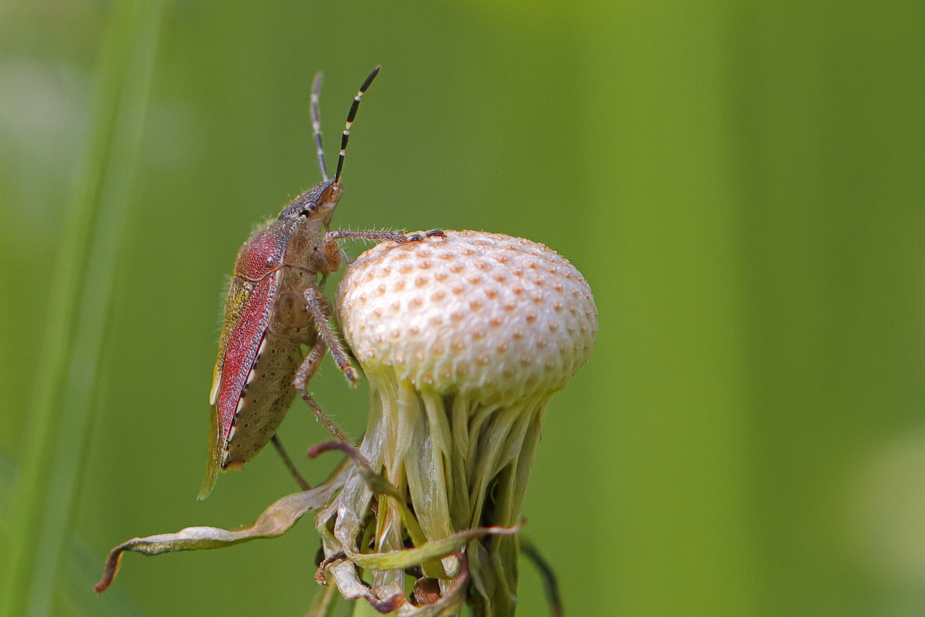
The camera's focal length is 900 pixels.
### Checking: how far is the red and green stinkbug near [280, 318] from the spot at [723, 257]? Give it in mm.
24mm

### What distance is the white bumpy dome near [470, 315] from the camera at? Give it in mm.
28mm

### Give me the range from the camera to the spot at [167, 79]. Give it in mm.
52mm

